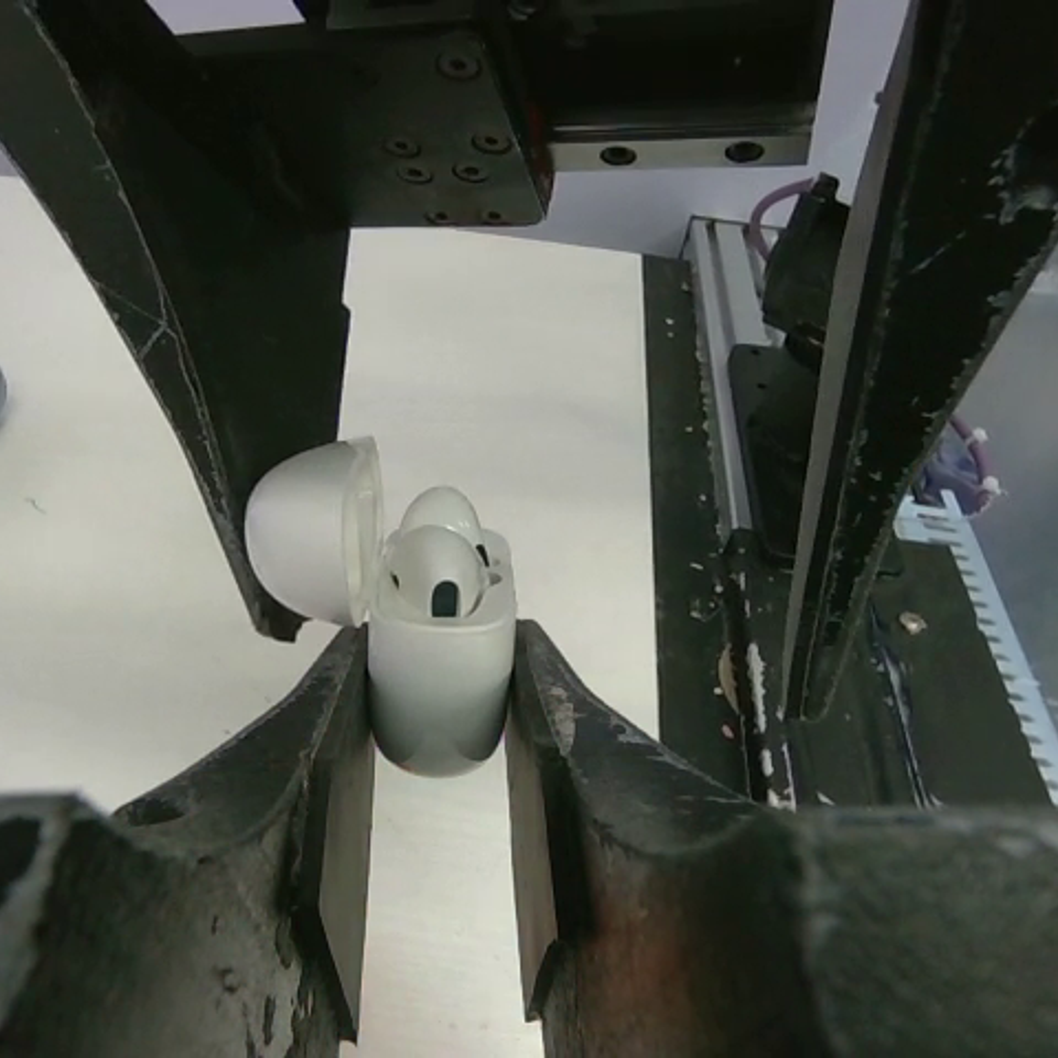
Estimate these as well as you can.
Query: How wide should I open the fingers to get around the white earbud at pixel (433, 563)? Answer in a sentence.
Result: From the image, the width of the white earbud at pixel (433, 563) is estimated at 13 millimetres.
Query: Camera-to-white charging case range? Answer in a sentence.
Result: The range from the camera to the white charging case is 110 millimetres.
